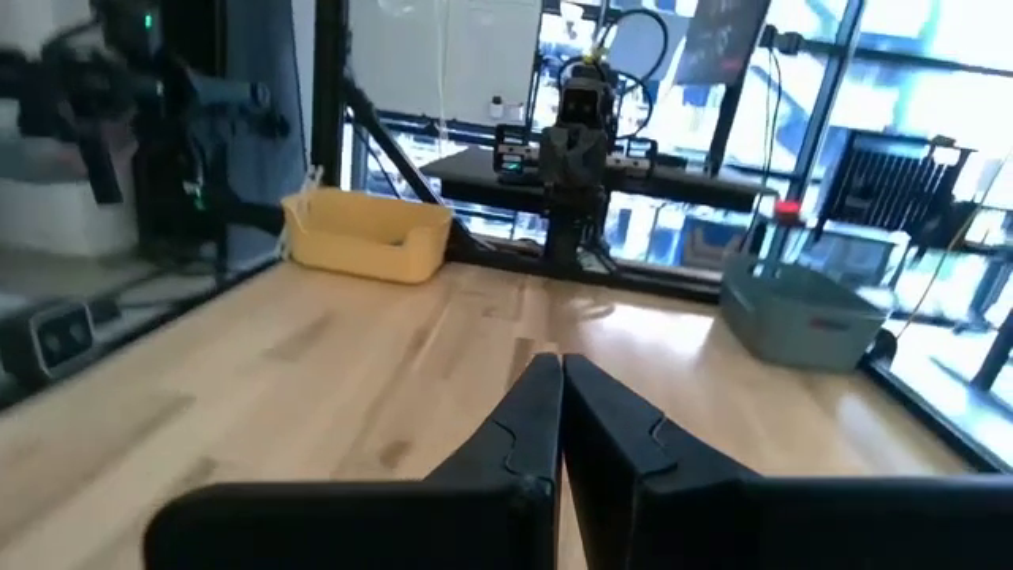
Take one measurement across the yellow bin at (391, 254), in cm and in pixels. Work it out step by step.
Real size ≈ 19.5 cm
Edge pixels: (287, 222), (444, 248)
Size in the image = √((444 - 287)² + (248 - 222)²) = 159 px
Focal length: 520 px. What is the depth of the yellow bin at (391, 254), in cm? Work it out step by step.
Distance from the camera = focal length × real size / size in the image = 520 × 19.5 / 159 = 63.8 cm
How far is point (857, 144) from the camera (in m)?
2.049
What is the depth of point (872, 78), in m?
3.255
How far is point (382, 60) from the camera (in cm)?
321.5
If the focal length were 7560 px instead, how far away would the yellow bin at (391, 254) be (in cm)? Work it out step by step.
Distance from the camera = focal length × real size / size in the image = 7560 × 19.5 / 159 = 927.2 cm
